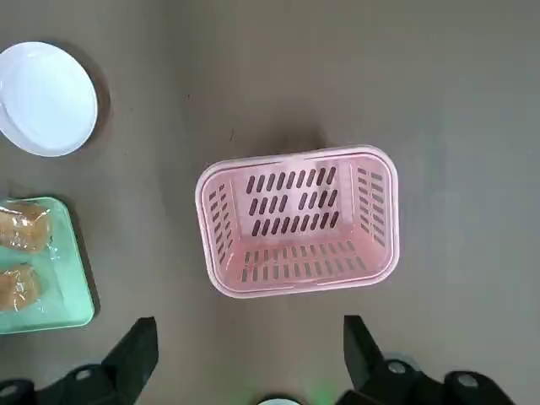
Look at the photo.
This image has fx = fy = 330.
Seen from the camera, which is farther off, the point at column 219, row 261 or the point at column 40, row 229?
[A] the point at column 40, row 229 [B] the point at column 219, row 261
A

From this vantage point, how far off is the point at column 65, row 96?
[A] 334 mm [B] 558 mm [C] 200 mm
B

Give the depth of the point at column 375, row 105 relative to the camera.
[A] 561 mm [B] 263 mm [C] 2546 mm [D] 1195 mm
A

